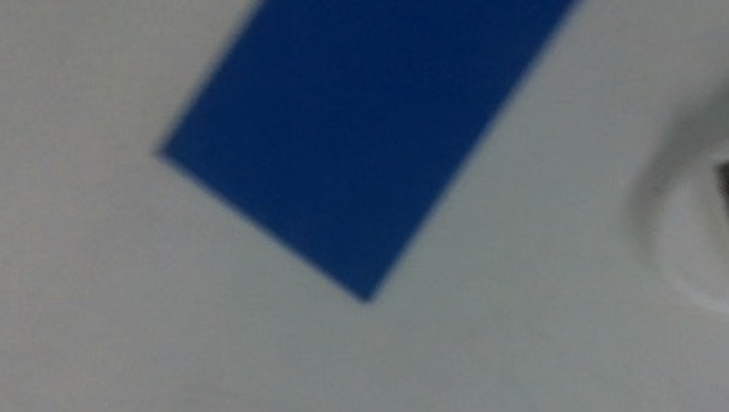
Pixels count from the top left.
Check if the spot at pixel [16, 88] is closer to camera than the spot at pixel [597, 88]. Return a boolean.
false
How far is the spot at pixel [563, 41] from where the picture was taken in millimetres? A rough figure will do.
351mm
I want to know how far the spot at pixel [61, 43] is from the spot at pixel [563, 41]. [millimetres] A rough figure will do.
187mm
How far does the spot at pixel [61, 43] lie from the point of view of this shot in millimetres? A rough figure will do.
397mm
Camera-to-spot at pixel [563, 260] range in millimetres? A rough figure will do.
339mm
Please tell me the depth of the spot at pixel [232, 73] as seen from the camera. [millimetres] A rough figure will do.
377mm
